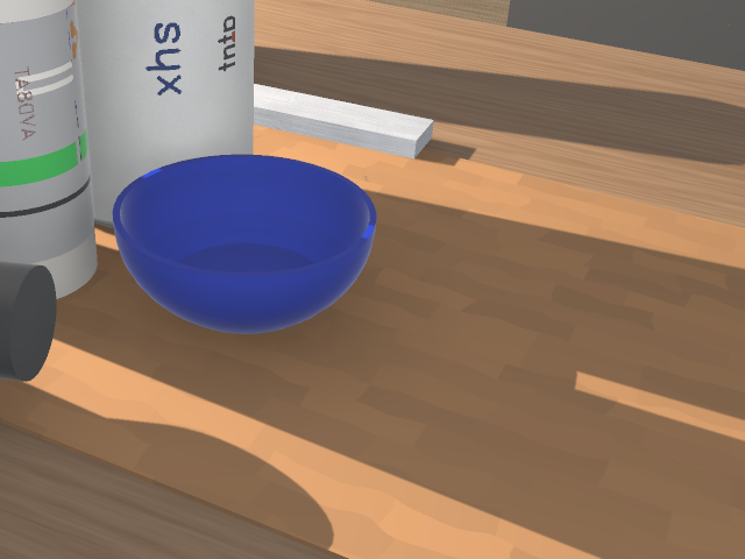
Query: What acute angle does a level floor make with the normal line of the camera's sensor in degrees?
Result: 31
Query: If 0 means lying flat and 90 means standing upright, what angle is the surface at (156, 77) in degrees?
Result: 90
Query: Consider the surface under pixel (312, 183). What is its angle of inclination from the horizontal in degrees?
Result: 84
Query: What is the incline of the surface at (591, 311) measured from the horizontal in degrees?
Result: 0
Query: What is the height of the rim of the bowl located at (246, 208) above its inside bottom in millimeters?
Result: 27
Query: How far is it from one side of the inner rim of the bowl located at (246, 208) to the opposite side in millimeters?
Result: 77
